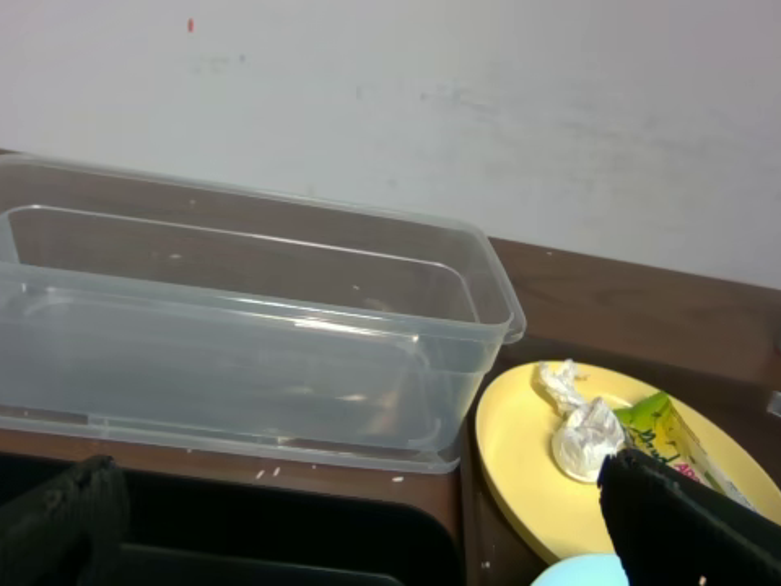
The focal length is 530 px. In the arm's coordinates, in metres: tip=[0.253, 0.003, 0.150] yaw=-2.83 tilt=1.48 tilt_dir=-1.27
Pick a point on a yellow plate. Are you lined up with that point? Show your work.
Yellow plate: pixel (549, 503)
Spot straight below the gripper: below the picture
Gap right in the picture ≈ 0.142 m
Gap up in the picture ≈ 0.131 m
Picture right, in the arm's axes = (cos(yaw), sin(yaw)) = (cos(-2.83), sin(-2.83)) = (-0.952, -0.307)
Picture up, in the arm's axes = (-sin(yaw), cos(yaw)) = (0.307, -0.952)
Move = gap right × picture right + gap up × picture up = 0.142 × (-0.952, -0.307) + 0.131 × (0.307, -0.952) = (-0.095, -0.168) m
New position = tip + move = (0.253, 0.003) + (-0.095, -0.168) = (0.158, -0.165) m
Distance to move = √((-0.095)² + (-0.168)²) = 0.193 m
Lined up (within 0.02 m)? 0.193 ≥ 0.02, so no
